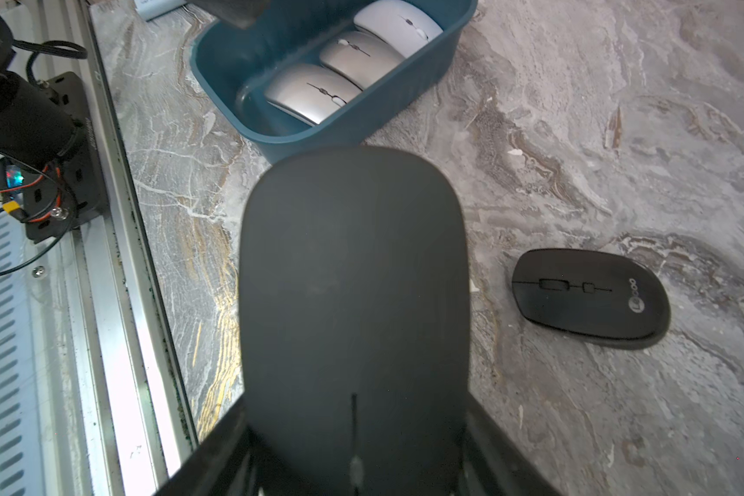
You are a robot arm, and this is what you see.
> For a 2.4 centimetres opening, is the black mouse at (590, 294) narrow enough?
no
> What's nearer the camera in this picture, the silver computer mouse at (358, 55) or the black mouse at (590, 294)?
Should be the black mouse.
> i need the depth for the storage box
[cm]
29.5 centimetres.
